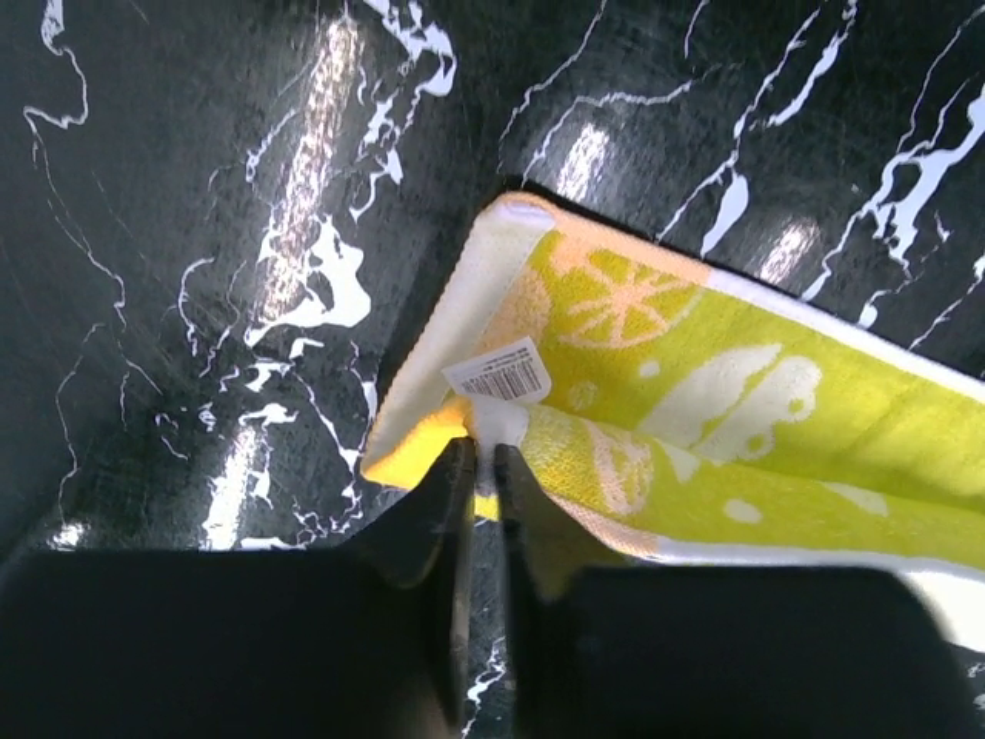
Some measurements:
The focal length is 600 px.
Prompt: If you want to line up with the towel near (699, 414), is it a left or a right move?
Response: Horizontally, the towel near (699, 414) is offset from the gripper to the right.

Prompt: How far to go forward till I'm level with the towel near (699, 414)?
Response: The forward offset of the towel near (699, 414) from the gripper's fingertips along the approach axis is 2.3 inches.

